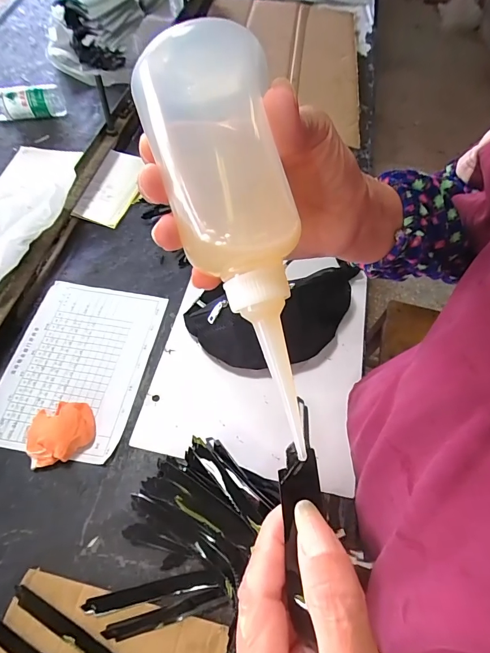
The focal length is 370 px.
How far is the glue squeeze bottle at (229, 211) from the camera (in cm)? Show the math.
Edge pixels: (210, 16), (301, 461)
Real size ≈ 19.3 cm
Size in the image = √((301 − 210)² + (461 − 16)²) = 454 px
Distance = focal length × real size / size in the image = 370 × 19.3 / 454 = 15.7 cm
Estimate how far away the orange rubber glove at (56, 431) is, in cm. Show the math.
Edge pixels: (26, 435), (95, 435)
Real size ≈ 9.4 cm
Size in the image = 95 − 26 = 69 px
Distance = focal length × real size / size in the image = 370 × 9.4 / 69 = 50.4 cm
